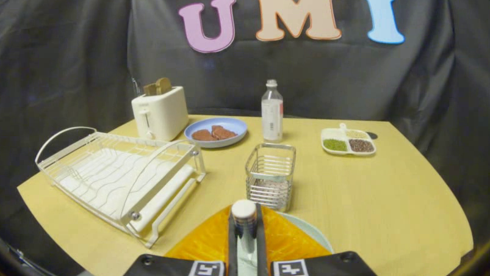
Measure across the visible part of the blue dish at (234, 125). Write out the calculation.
Real size ≈ 21.8 cm
Opposite edges: (184, 132), (246, 132)
Apparent size = 246 − 184 = 62 px
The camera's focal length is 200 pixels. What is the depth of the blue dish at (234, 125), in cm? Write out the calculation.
Distance from the camera = focal length × real size ÷ apparent size = 200 × 21.8 ÷ 62 = 70.3 cm
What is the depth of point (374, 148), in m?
0.494
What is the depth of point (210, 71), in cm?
87.4
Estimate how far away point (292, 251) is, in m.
0.079
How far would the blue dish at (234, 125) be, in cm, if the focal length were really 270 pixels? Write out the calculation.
Distance from the camera = focal length × real size ÷ apparent size = 270 × 21.8 ÷ 62 = 94.9 cm
